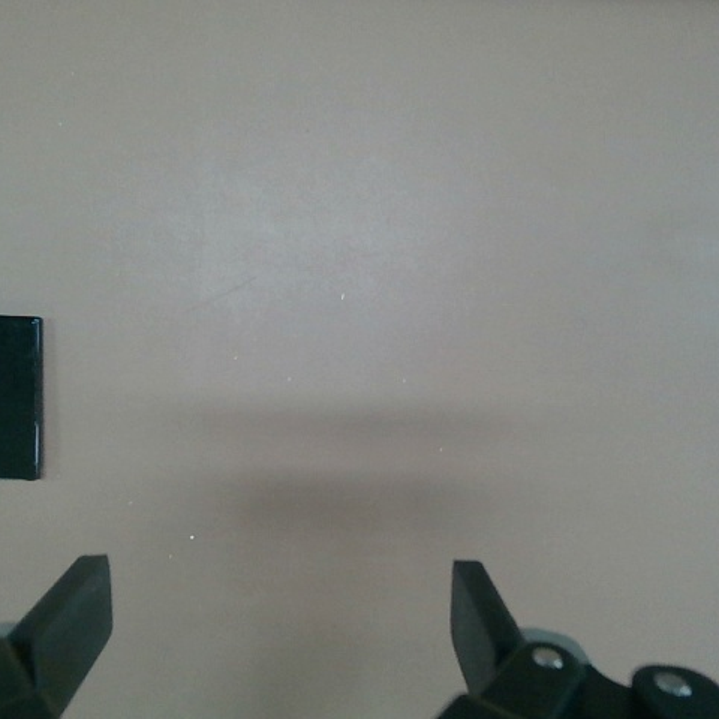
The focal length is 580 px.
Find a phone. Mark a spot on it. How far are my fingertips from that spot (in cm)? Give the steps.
Where the fingertips would meet: at (287, 572), depth ≈ 16.4 cm
Phone: at (0, 343), depth ≈ 54.1 cm
Forward = object depth - fingertip depth = 54.1 - 16.4 = 37.7 cm
Right of the fingertips ≈ -29.5 cm
Down from the fingertips ≈ -7.7 cm
Distance = √(forward² + right² + down²) = √(37.7² + (-29.5)² + (-7.7)²) = 48.5 cm
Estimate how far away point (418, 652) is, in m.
0.582
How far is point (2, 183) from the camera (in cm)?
53.5
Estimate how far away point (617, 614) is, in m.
0.582
